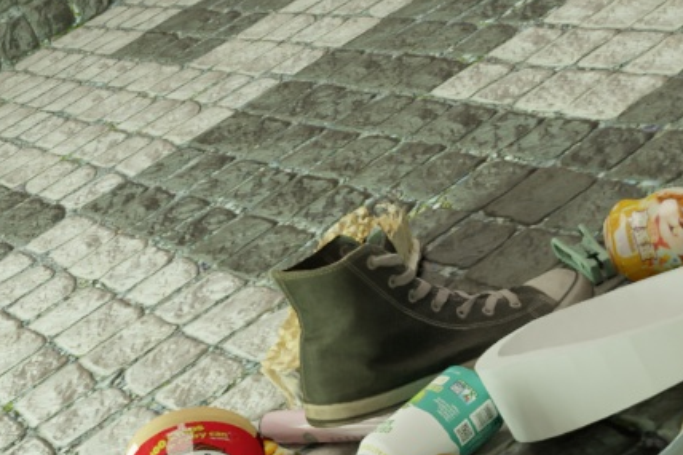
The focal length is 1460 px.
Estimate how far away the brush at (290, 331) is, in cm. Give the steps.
Edge pixels: (408, 207), (265, 377)
Actual size across the line of sight ≈ 18.3 cm
Apparent size = √((408 - 265)² + (377 - 207)²) = 222 px
Depth = focal length × actual size / apparent size = 1460 × 18.3 / 222 = 120.4 cm
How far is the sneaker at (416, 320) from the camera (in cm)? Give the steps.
Edge pixels: (305, 418), (572, 265)
Actual size across the line of sight ≈ 22.1 cm
Apparent size = √((572 - 305)² + (418 - 265)²) = 308 px
Depth = focal length × actual size / apparent size = 1460 × 22.1 / 308 = 104.8 cm
